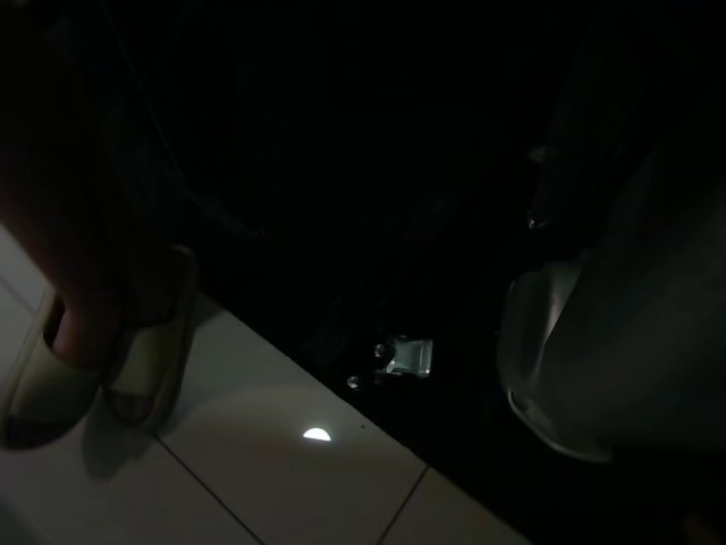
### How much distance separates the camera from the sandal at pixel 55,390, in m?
It's about 0.525 meters away.

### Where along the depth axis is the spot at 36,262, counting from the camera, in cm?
Depth: 46.6 centimeters.

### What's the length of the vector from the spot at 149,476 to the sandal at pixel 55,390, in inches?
They're about 6.1 inches apart.

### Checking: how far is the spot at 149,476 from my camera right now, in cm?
Around 55.7 centimeters.

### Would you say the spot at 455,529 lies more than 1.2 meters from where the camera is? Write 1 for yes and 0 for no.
0

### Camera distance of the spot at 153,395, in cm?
I'd say 56.1 centimeters.

